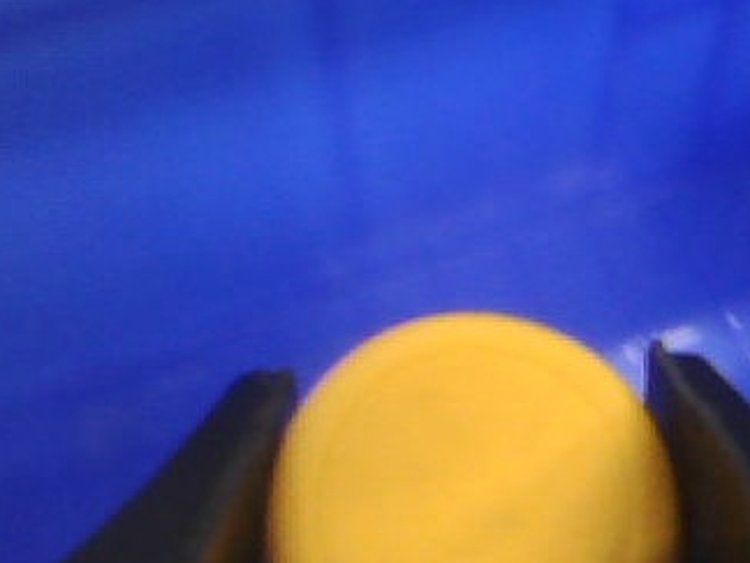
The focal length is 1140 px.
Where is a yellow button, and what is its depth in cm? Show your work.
Position in the image: (473, 499)
Edge pixels: (271, 515), (674, 515)
Size in pixels = 674 - 271 = 403 px
Physical size ≈ 3.6 cm
Depth = focal length · physical size / size in pixels = 1140 · 3.6 / 403 = 10.2 cm
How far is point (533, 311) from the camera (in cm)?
30.0
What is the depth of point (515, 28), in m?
0.243
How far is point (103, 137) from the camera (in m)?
0.220
